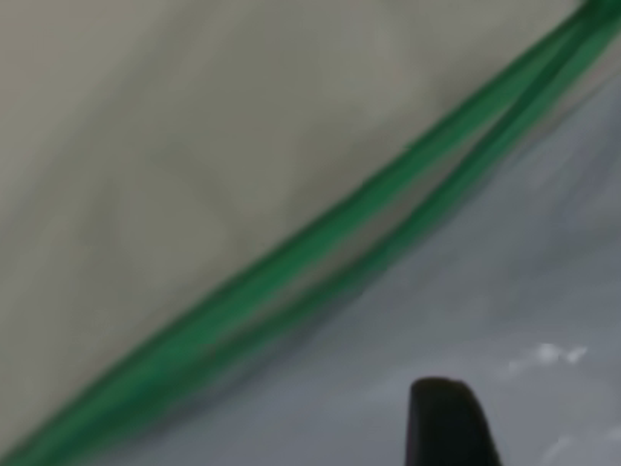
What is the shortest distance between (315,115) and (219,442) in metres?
0.123

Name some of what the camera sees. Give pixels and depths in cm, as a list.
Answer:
- zipper (282, 284): 32.7 cm

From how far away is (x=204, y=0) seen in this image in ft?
1.162

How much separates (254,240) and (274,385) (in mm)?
52

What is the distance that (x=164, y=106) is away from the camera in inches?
13.48

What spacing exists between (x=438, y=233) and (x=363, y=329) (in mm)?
45

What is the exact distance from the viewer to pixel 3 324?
12.42 inches

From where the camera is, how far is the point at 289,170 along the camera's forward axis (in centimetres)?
33.9

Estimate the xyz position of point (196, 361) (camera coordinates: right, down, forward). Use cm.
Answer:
(-3.9, 4.4, 31.8)

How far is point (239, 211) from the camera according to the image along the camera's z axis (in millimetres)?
334

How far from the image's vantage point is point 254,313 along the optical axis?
1.062 ft

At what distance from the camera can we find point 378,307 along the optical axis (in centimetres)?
32.8

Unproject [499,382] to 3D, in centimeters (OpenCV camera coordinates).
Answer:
(6.5, 5.1, 32.5)

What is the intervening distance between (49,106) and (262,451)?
14.4 cm

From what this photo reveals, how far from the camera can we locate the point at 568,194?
34.5 cm
